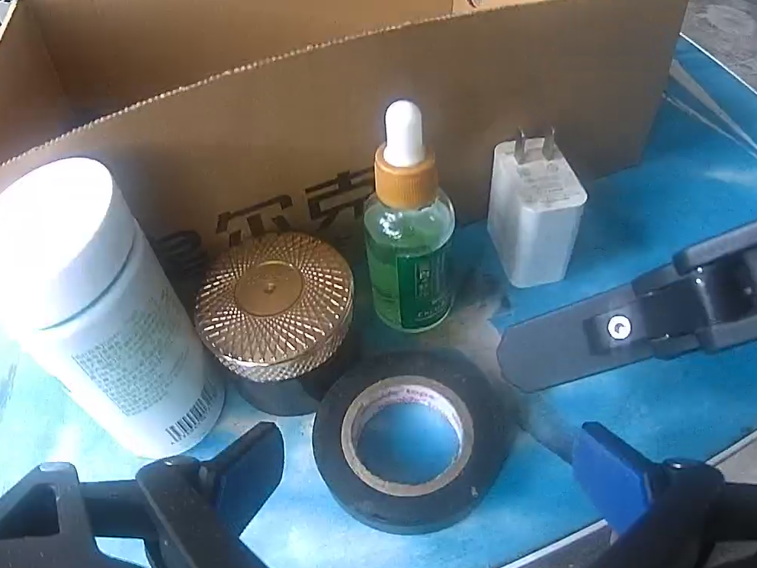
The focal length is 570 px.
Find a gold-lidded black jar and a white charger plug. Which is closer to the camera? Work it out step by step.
Gold-lidded black jar: at (274, 308), depth ≈ 19.6 cm
White charger plug: at (536, 213), depth ≈ 21.9 cm
Comparison: 19.6 < 21.9
Closer to the camera: gold-lidded black jar
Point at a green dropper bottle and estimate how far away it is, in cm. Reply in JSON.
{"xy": [410, 232], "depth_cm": 20.1}
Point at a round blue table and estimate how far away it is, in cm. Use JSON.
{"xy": [713, 176], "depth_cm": 30.2}
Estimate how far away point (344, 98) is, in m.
0.192
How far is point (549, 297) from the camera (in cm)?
25.0
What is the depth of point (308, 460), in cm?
21.3
